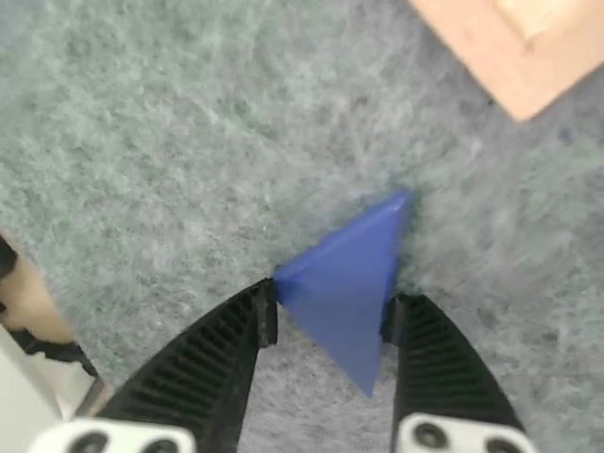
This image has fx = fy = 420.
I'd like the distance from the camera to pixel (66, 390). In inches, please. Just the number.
6.1
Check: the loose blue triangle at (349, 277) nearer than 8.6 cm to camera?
No
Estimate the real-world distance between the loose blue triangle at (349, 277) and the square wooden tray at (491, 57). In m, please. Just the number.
0.059
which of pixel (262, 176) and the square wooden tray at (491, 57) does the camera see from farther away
pixel (262, 176)
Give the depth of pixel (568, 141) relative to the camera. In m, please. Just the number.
0.093
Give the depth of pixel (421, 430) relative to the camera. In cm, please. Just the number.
7.5
